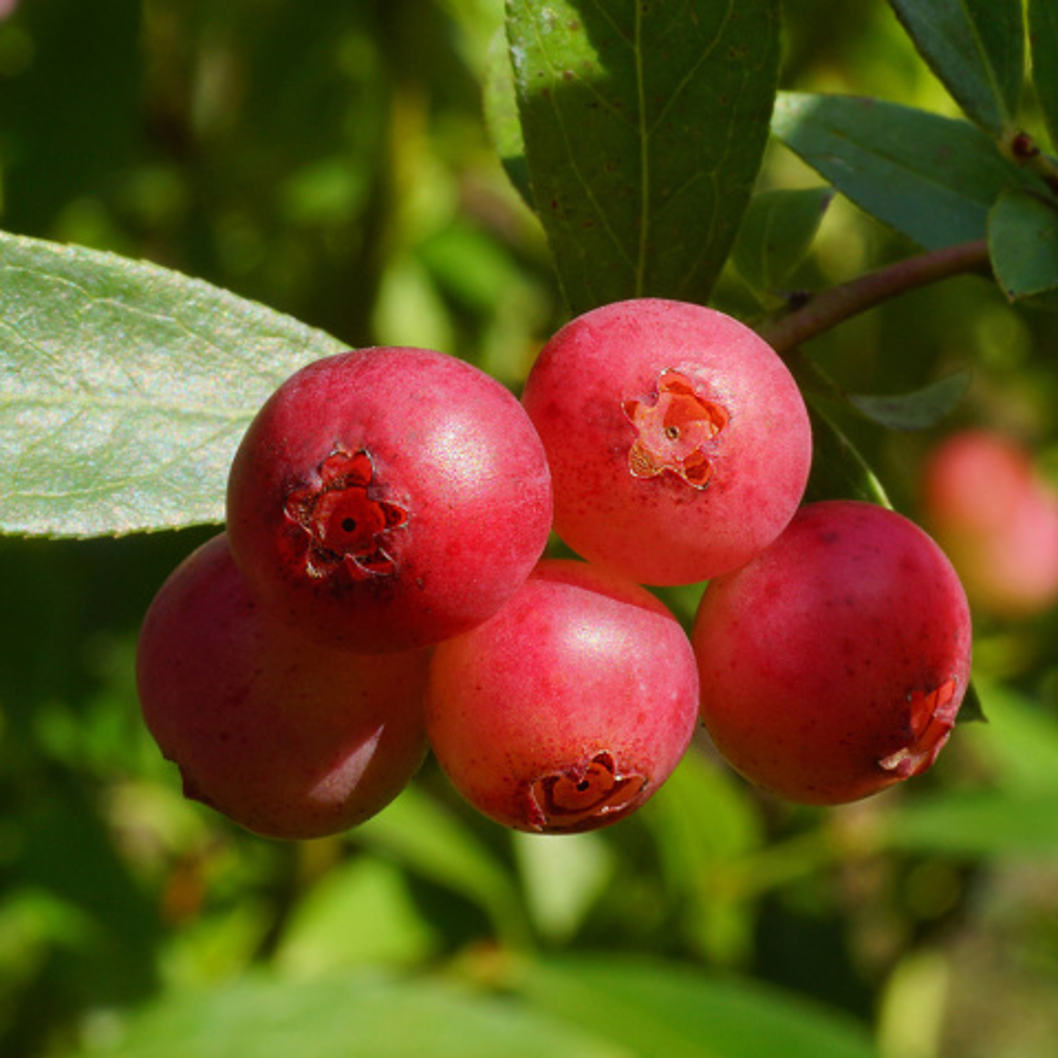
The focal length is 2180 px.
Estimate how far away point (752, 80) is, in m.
0.095
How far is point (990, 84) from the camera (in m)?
0.104
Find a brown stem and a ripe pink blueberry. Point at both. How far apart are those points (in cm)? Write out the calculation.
Brown stem: at (871, 292), depth ≈ 9.4 cm
Ripe pink blueberry: at (389, 499), depth ≈ 7.8 cm
Gap in the image plane ≈ 2.2 cm
Depth gap = 9.4 - 7.8 = 1.6 cm
Straight-line distance = √(gap in the image plane² + depth gap²) = √(2.2² + 1.6²) = 2.7 cm
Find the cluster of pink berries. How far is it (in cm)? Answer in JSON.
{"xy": [521, 638], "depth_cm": 8.5}
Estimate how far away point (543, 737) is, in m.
0.084
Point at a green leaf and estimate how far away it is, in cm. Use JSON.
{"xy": [900, 164], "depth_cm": 10.7}
